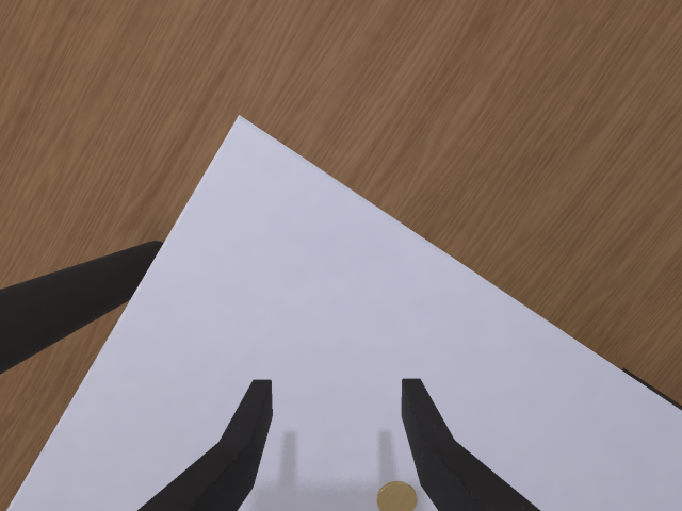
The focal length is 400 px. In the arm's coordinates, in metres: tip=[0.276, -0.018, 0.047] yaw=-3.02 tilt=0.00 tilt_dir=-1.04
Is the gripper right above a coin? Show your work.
Coin: pixel (396, 497)
Spot straight below the gripper: (336, 304)
Gap right in the image ≈ 0.035 m
Gap up in the image ≈ -0.116 m
Image right, in the arm's axes = (cos(yaw), sin(yaw)) = (cos(-3.02), sin(-3.02)) = (-0.993, -0.121)
Image up, in the arm's axes = (-sin(yaw), cos(yaw)) = (0.121, -0.993)
Move = gap right * image right + gap up * image up = 0.035 * (-0.993, -0.121) + (-0.116) * (0.121, -0.993) = (-0.049, 0.111) m
New position = tip + move = (0.276, -0.018) + (-0.049, 0.111) = (0.227, 0.093) m
Distance to move = sqrt((-0.049)^2 + 0.111^2) = 0.121 m
Lined up (within 0.02 m)? 0.121 >= 0.02, so no
